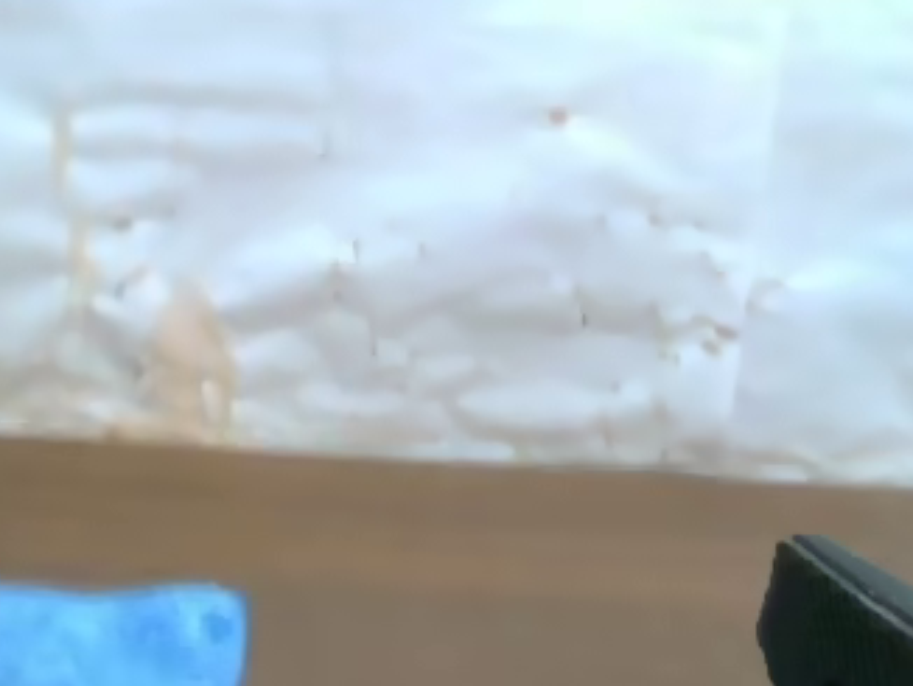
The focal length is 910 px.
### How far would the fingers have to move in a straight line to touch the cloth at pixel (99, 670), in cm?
approx 38.6 cm

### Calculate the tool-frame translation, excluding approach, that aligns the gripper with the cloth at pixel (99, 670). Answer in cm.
left by 12.8 cm and down by 29.2 cm

